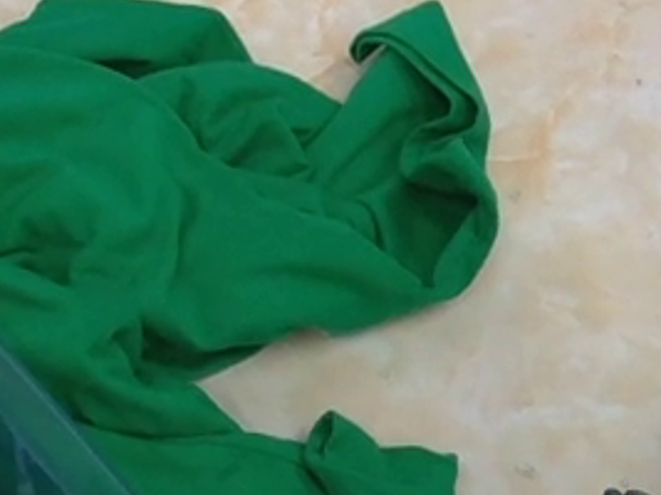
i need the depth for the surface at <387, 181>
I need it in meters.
~0.426 meters
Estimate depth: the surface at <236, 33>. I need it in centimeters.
~46.5 centimeters
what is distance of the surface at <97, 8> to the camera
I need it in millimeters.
~449 millimeters
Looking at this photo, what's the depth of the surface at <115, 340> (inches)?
~13.1 inches
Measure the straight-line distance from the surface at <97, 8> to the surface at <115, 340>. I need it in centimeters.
~17.3 centimeters
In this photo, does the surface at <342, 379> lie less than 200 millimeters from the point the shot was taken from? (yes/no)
no
